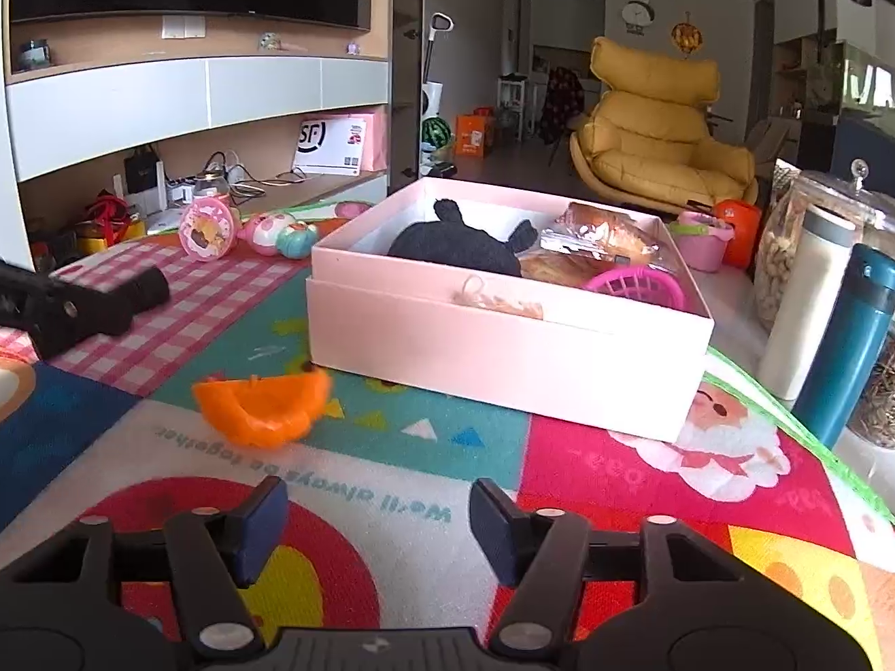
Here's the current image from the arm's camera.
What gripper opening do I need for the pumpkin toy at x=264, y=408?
about 3.2 centimeters

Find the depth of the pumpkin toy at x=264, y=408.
about 21.0 centimeters

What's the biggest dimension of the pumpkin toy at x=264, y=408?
about 5.5 centimeters

